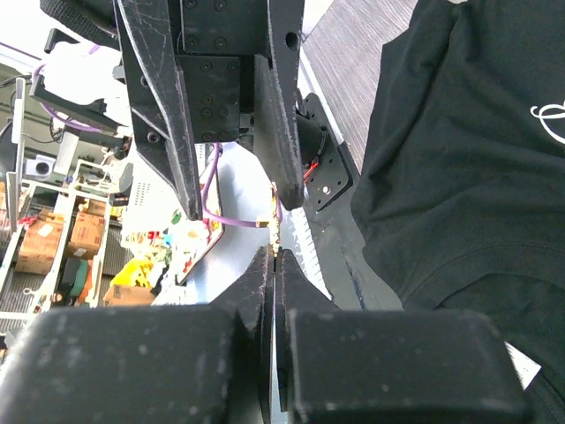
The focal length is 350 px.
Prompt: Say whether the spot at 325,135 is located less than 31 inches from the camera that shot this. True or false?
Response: true

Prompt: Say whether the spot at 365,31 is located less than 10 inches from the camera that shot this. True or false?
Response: false

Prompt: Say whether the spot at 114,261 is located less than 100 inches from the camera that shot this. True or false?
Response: false

